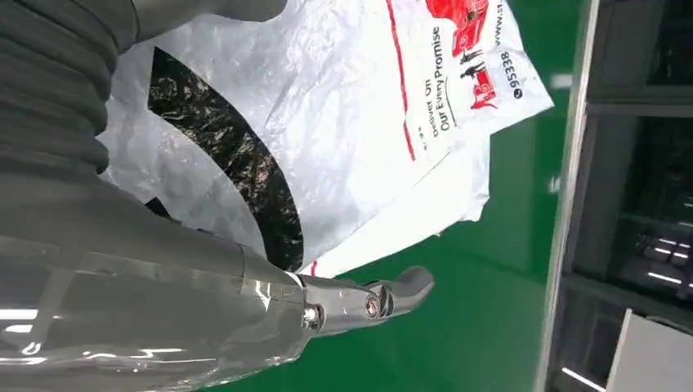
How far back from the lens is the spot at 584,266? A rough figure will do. approximately 2.8 m
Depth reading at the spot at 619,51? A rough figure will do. approximately 2.3 m
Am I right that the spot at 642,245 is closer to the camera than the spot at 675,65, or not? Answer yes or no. no
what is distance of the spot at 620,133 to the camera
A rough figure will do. approximately 2.4 m
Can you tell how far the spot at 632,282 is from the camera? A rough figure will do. approximately 2.6 m
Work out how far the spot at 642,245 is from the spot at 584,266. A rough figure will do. approximately 0.4 m
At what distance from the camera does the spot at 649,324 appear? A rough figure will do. approximately 2.4 m
